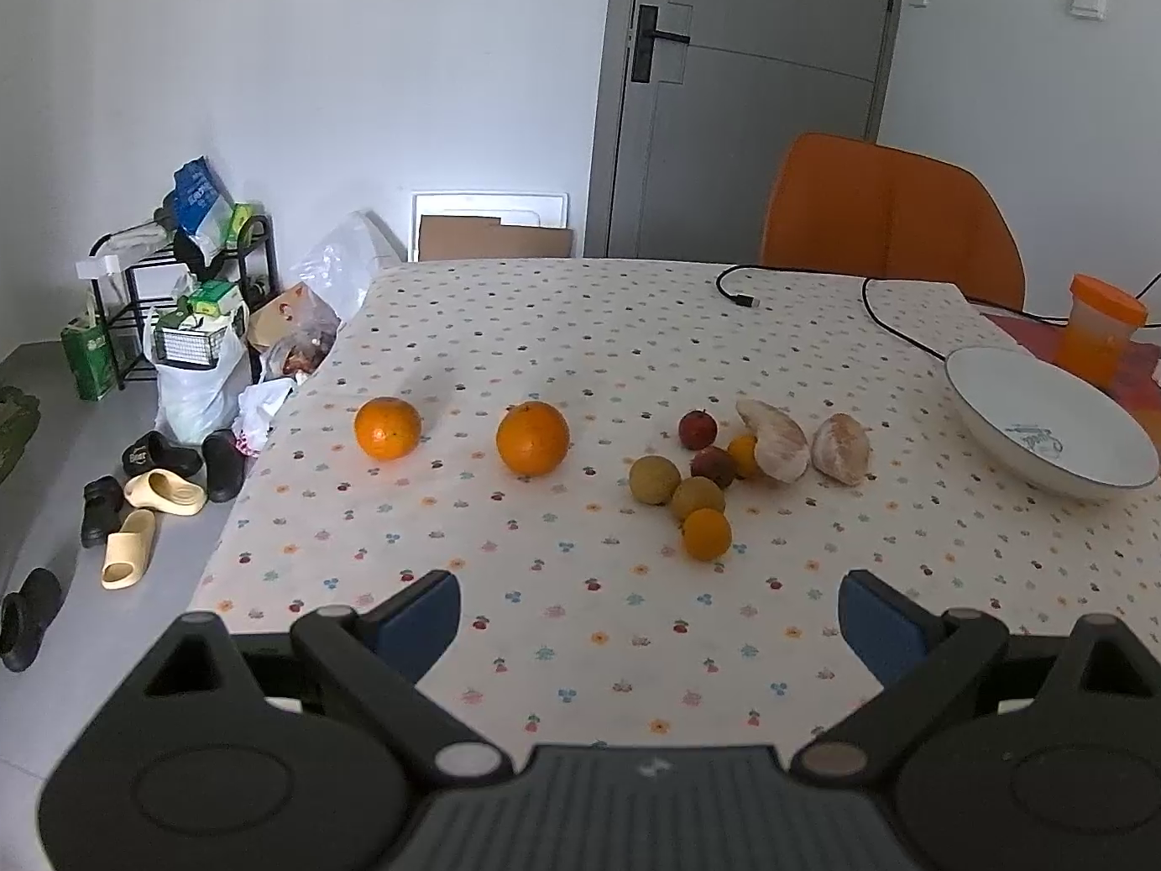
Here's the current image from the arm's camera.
In 'from the camera, the orange-lidded cup is on the ___ of the small orange fruit at (535, 434)', which option is incorrect, left or right?
left

If the orange-lidded cup were pushed sideways until it fit snugly against the small orange fruit at (535, 434), which way would it travel in the photo, left or right?
left

Does the small orange fruit at (535, 434) miss out on being the less distant of it and the orange-lidded cup from the lens?
no

